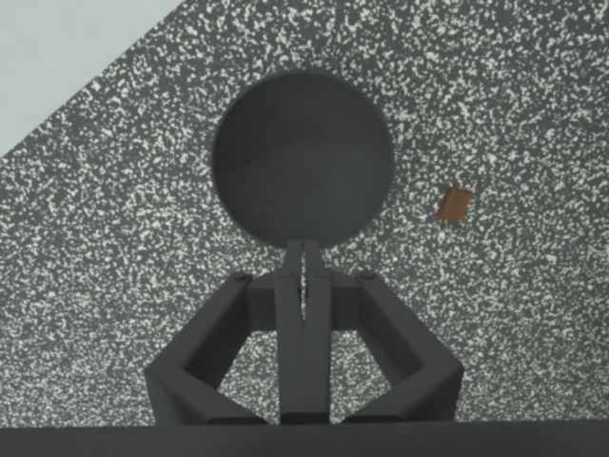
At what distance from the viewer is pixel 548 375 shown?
1.780 ft

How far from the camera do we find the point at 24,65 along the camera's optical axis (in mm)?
943

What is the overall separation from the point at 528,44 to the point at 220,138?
0.331 meters

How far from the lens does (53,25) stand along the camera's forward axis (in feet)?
2.975

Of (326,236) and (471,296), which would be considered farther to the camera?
(471,296)

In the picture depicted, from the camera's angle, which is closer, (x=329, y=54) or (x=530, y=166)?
(x=329, y=54)

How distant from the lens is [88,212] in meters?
0.418

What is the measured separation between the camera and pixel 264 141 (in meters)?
0.382

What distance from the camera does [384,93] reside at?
0.370m

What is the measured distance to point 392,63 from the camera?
358 mm

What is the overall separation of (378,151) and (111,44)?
927mm

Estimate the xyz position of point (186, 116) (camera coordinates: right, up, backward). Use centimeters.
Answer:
(-12.9, 12.3, -37.5)

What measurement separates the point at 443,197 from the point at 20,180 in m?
0.503

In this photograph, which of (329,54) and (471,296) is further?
(471,296)

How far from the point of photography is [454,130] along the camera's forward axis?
0.387 metres

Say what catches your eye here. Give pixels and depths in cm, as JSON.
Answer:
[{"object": "block", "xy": [454, 204], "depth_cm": 40.8}, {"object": "bowl", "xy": [302, 159], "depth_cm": 39.3}]

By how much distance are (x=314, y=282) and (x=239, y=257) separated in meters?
0.353

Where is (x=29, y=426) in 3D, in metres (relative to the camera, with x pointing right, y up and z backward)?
(-0.456, -0.327, -0.565)
